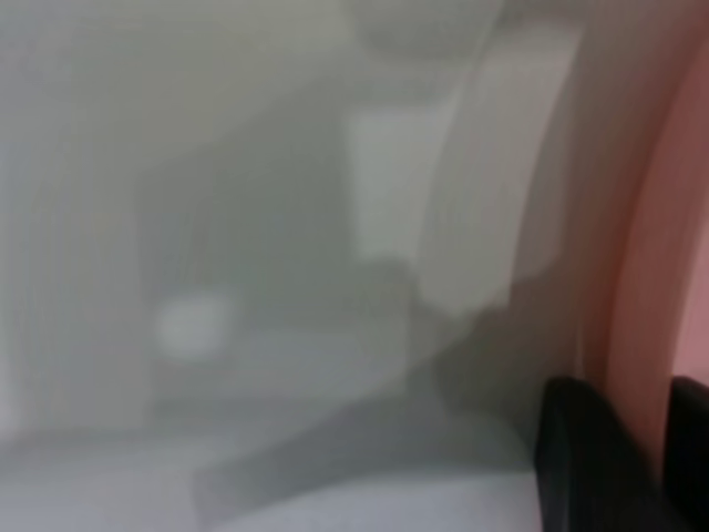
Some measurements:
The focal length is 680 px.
- depth of the surface at <32, 93>
[metres] Round it.
- 0.09 meters.
- Find out if the surface at <417, 38> is farther than 0.2 meters from the camera
(yes/no)
- No.
- 0.04 meters — is the surface at <93, 200> closer than that to the camera? (yes/no)
- No.
- Range to the surface at <428, 118>, in metres? Round it.
- 0.11 meters.
- Range to the surface at <9, 174>, in metres? Round it.
- 0.10 meters.
